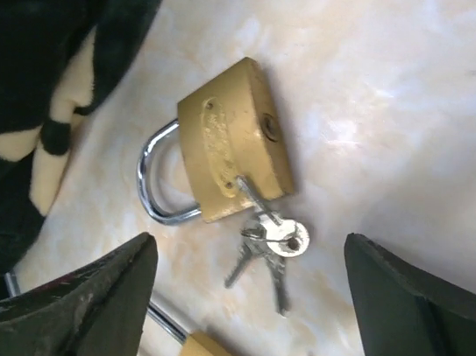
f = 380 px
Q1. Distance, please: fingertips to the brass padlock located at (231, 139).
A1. 4.9 centimeters

